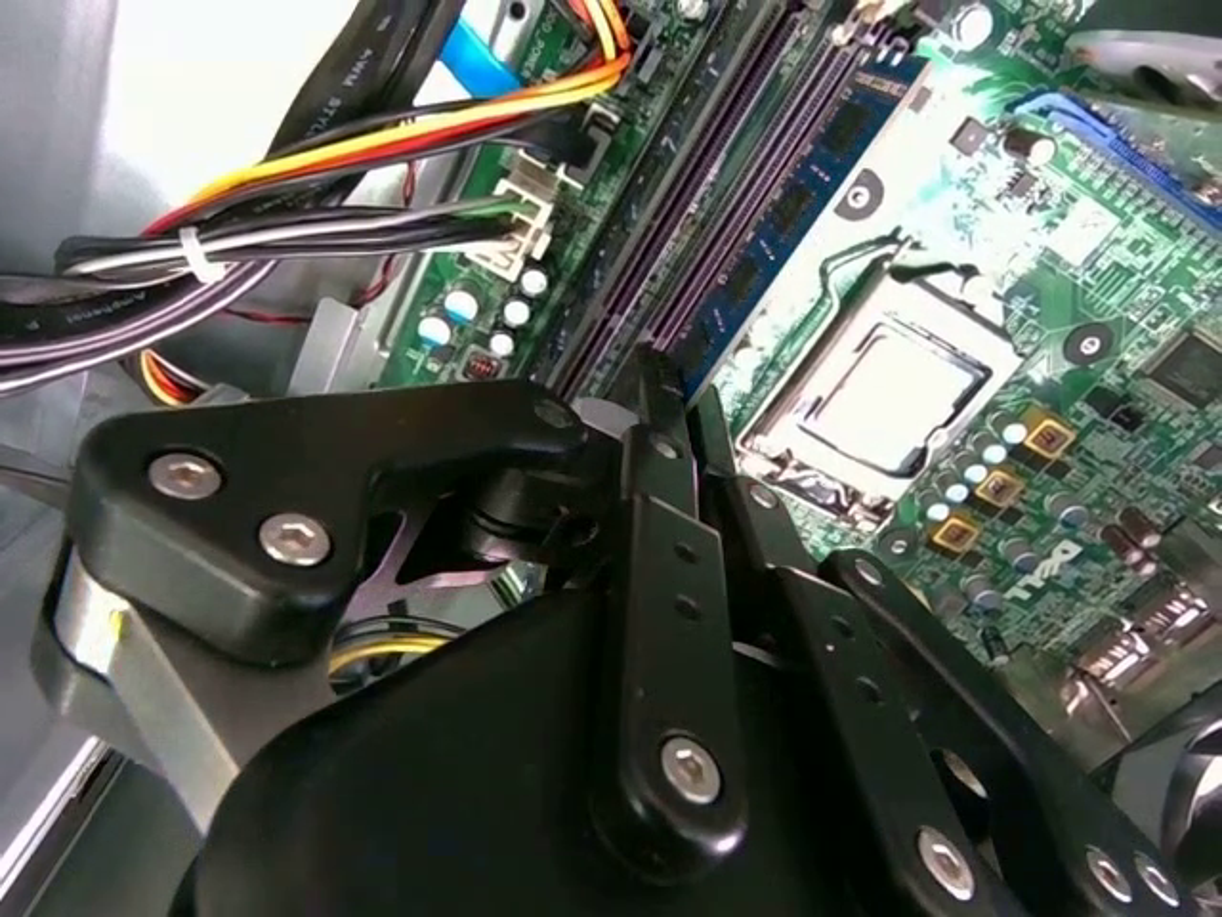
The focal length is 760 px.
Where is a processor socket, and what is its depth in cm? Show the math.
Pixel: (884, 390)
Opposite edges: (802, 497), (957, 301)
Size in the image = sqrt((957 - 802)^2 + (497 - 301)^2) = 250 px
Actual size ≈ 6.5 cm
Depth = focal length * actual size / size in the image = 760 * 6.5 / 250 = 19.8 cm
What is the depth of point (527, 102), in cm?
12.4
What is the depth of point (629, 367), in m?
0.164
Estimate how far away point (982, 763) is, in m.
0.099
